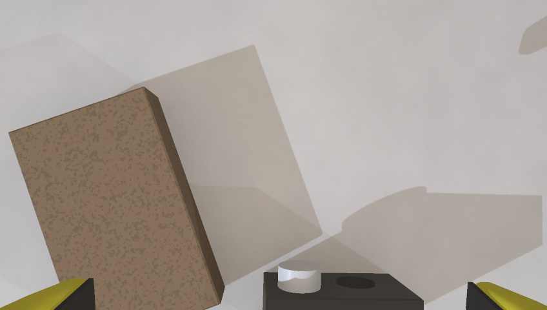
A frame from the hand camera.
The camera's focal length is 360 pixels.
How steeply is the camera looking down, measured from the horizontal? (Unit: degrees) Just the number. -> 86
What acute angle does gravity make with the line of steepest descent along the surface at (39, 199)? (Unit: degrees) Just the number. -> 90
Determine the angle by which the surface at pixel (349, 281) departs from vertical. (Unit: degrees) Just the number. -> 90
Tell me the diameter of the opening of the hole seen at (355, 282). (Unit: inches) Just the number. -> 0.8
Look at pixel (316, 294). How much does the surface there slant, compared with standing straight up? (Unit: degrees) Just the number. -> 2
